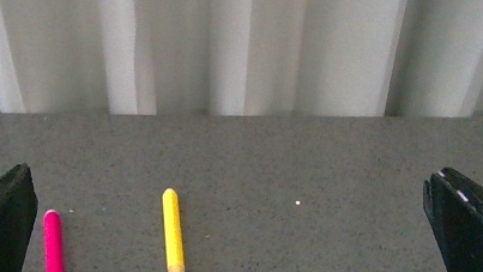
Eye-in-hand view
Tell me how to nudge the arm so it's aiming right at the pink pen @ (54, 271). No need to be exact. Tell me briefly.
Move the gripper 12 cm to the left and 29 cm down.
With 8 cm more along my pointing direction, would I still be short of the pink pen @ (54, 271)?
yes
